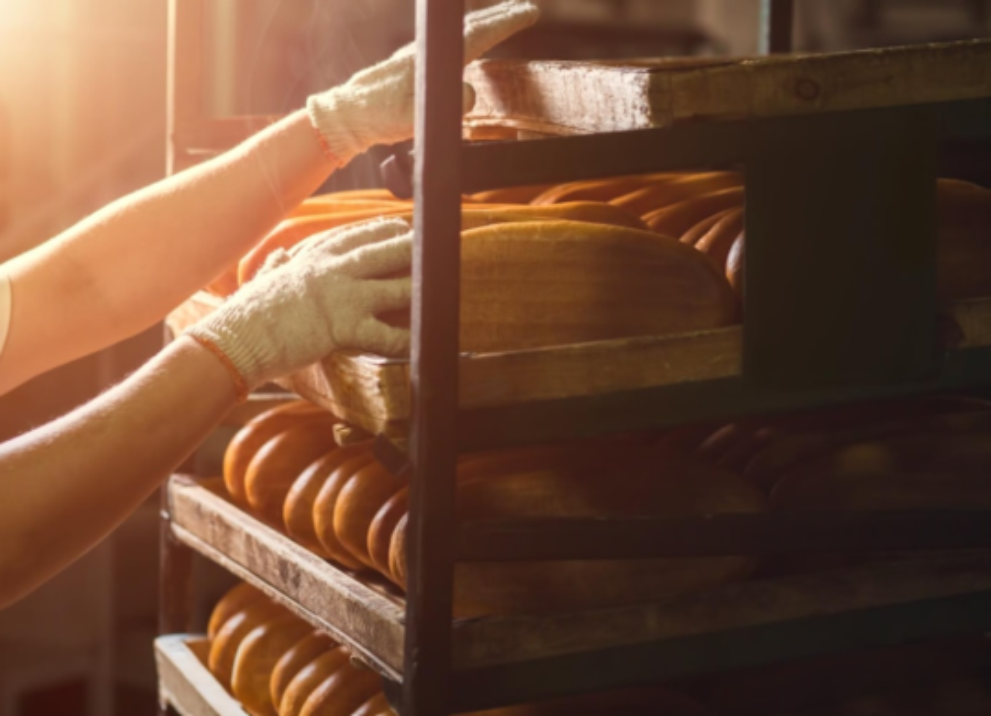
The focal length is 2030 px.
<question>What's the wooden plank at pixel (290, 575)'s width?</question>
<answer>Approximately 5 cm</answer>
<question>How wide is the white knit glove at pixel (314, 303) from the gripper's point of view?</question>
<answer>Approximately 9 cm</answer>
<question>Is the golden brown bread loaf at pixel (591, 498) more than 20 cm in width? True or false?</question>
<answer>False</answer>
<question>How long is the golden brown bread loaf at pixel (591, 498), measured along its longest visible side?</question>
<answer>Approximately 29 cm</answer>
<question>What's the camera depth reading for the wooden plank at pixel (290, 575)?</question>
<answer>Approximately 167 cm</answer>
